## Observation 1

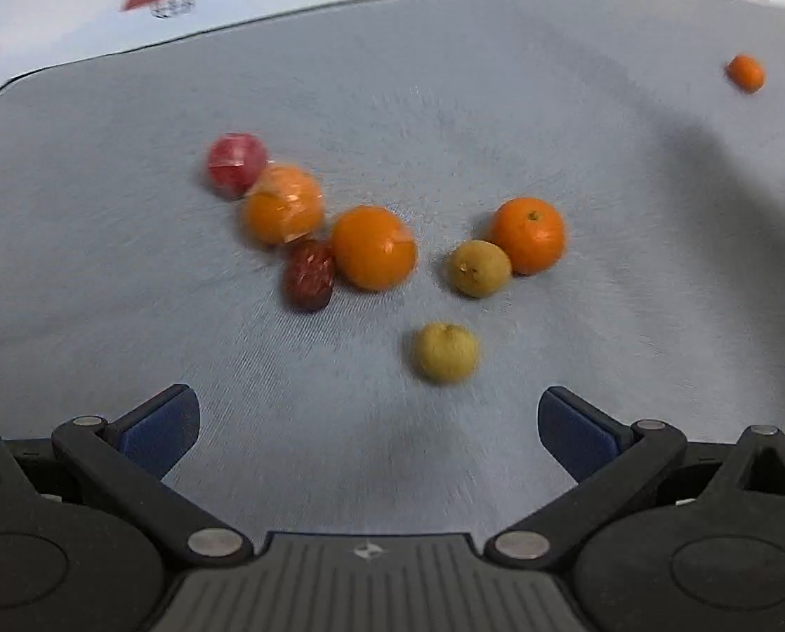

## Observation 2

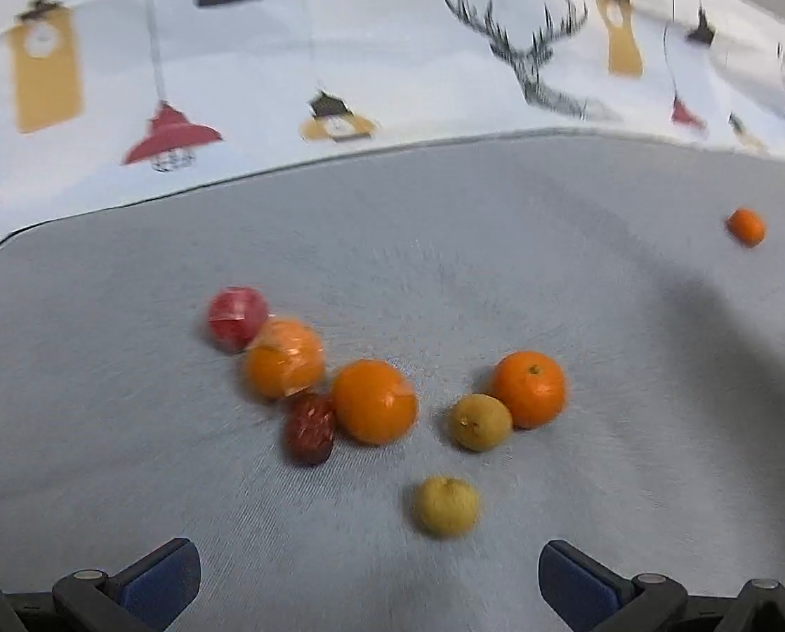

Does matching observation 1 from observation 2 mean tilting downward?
yes

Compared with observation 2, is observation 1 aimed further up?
no

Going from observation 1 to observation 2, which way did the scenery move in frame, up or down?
down

